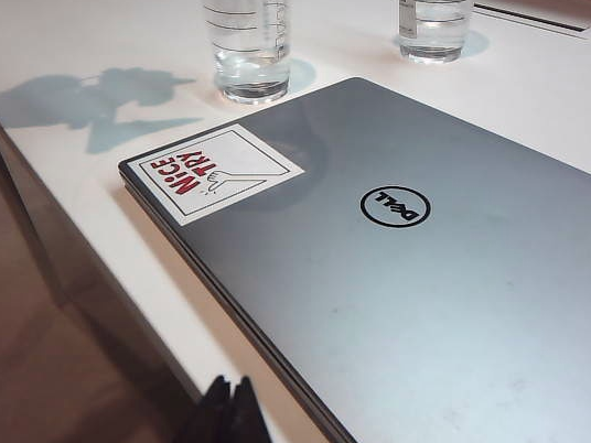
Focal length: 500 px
**Estimate the camera's range to the spot at <178, 72>. (Unit: metres) Return JSON.**
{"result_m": 0.518}

**Please report the distance between the lens and the spot at <326, 261>. (Unit: metres) Return JSON.**
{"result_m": 0.262}

**Tell me the distance between the spot at <45, 239> and the spot at <409, 146>. (Unit: metres) Return JSON.**
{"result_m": 1.433}

**the spot at <476, 17> or the spot at <421, 283> nearer to camera
Return JSON.**
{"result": "spot at <421, 283>"}

**Find the depth of the spot at <409, 146>. (Unit: metres) Return JSON.**
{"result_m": 0.347}

**From this vantage point, how far off is the spot at <344, 368>? (Unit: metres) Return JSON.**
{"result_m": 0.212}

**How far apart are the spot at <326, 261> and the spot at <344, 368> in real space, point to point? (Unit: metres) Return JSON.**
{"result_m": 0.064}

